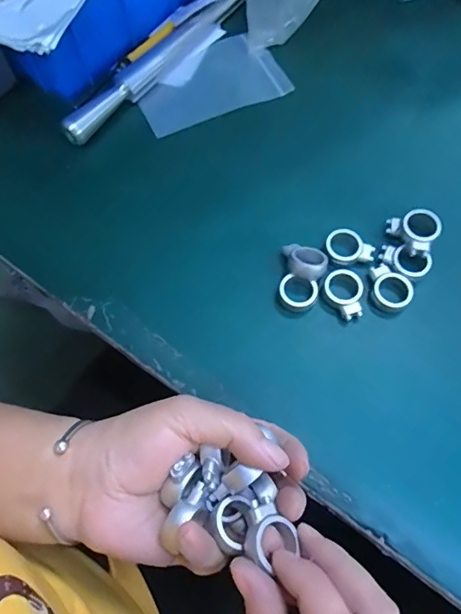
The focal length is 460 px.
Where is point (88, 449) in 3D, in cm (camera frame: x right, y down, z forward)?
(-6.9, 6.9, 22.4)

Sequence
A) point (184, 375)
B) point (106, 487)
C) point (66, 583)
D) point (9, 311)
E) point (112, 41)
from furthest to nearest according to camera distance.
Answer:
point (9, 311) → point (112, 41) → point (184, 375) → point (66, 583) → point (106, 487)

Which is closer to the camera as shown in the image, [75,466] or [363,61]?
[75,466]

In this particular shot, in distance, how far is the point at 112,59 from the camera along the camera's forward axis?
0.387 meters

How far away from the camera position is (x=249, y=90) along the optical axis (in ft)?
1.273

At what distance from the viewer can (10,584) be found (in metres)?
0.192

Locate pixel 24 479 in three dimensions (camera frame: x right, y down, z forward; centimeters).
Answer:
(-9.9, 8.3, 22.3)

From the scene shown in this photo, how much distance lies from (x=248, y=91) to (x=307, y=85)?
2.00 inches

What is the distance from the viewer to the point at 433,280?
378 mm

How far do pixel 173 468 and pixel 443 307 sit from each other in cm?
26.7

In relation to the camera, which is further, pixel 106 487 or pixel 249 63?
pixel 249 63

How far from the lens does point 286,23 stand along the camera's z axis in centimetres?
39.3

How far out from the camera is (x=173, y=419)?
0.218 metres

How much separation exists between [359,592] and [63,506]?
0.448ft

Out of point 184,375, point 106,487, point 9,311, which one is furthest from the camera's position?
point 9,311

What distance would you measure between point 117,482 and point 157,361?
0.098 m

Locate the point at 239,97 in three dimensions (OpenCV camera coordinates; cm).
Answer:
(0.8, -17.5, 38.5)

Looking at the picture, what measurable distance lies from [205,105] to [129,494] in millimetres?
306

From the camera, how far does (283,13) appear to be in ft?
1.300

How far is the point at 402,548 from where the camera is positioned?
25.9cm

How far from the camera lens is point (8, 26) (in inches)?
11.52

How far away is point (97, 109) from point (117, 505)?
0.957 feet

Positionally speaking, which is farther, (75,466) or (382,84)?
(382,84)
